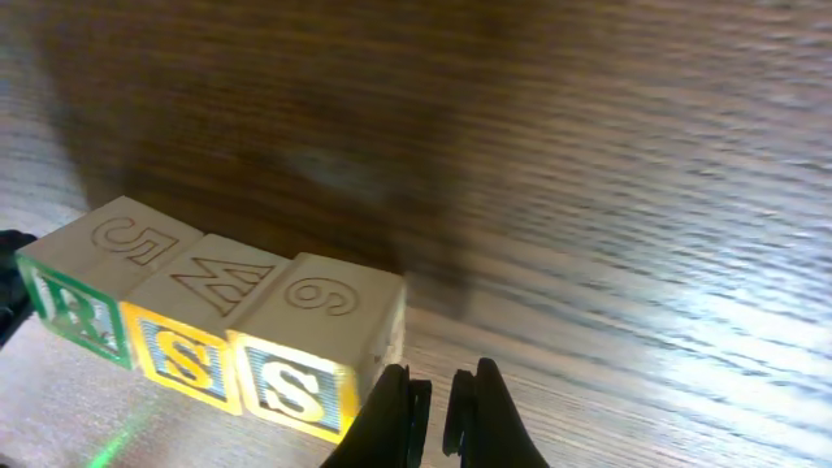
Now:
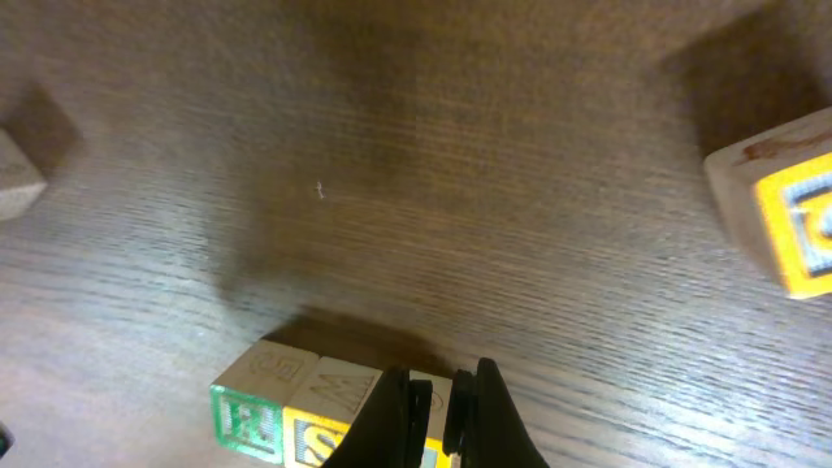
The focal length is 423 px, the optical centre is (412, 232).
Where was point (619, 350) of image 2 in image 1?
[662, 214]
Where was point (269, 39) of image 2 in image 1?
out of view
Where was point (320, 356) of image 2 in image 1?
[205, 234]
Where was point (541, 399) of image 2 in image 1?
[526, 299]
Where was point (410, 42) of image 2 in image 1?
out of view
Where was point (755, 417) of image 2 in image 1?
out of view
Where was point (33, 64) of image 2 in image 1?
out of view
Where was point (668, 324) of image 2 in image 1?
[768, 159]
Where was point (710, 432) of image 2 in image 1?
[807, 352]
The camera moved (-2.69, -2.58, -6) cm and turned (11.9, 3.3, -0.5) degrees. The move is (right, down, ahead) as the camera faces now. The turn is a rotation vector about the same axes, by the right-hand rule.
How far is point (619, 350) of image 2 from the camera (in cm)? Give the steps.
In image 1: (662, 214)
Lens distortion: small
Without the rotation = (662, 214) rotated by (-11.9, -3.3, 0.5) degrees = (633, 304)
Shift in y = 304 - 350 = -46 px
Pixels from centre = 304 - 232 = 72 px
Depth = (focal length · move down - pixels from centre · move ahead) / shift = (423 · (-2.58) - 72 · (-6)) / (-46) = (-1091.34 - (-432)) / (-46) = -659.34 / (-46) = 14.3 cm
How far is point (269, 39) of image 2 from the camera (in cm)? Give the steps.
In image 1: out of view, so can't triangulate
Depth ≈ 13.8 cm
